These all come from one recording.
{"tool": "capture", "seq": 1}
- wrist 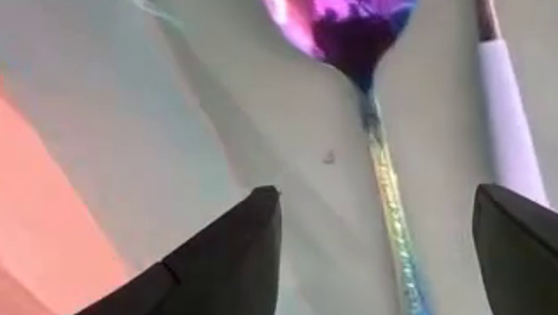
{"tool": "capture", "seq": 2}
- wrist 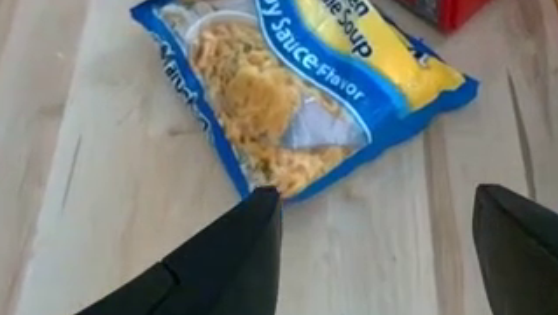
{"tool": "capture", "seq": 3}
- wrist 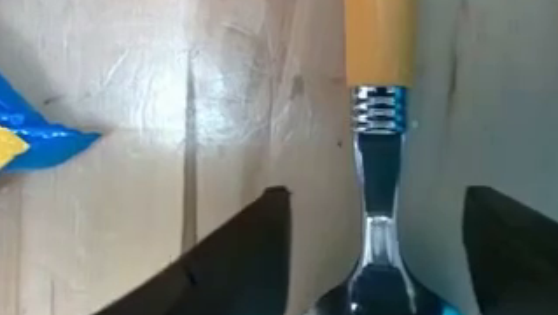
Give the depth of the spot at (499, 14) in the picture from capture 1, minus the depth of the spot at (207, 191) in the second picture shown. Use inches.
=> -4.2
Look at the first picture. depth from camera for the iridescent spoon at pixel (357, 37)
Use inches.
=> 6.0
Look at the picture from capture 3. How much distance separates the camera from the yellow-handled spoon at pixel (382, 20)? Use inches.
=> 3.7
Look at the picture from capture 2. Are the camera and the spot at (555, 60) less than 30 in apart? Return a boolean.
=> true
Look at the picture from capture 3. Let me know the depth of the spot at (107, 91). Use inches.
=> 4.4
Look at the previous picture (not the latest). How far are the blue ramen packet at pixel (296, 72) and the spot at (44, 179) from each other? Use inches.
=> 5.2
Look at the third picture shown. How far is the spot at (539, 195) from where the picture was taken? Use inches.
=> 4.3
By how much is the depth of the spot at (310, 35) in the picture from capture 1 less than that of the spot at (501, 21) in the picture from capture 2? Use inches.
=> 4.9
